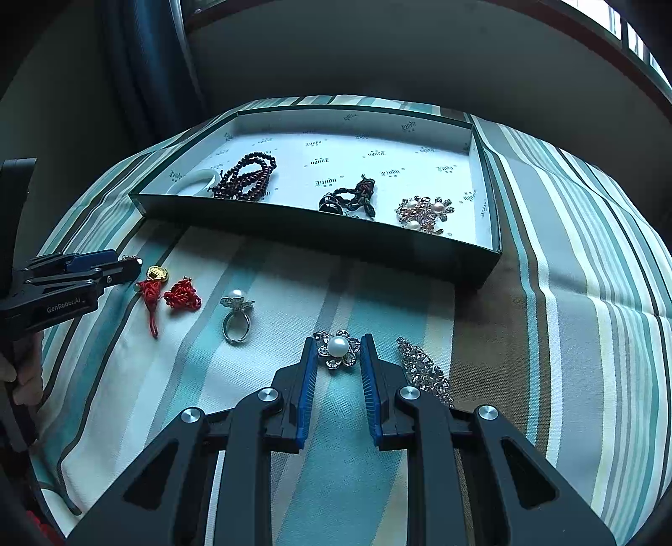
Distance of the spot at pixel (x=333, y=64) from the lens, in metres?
About 0.552 m
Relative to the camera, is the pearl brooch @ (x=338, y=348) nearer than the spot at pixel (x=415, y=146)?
Yes
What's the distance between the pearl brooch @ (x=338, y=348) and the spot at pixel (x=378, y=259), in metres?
About 0.061 m
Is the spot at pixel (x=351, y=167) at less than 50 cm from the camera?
Yes
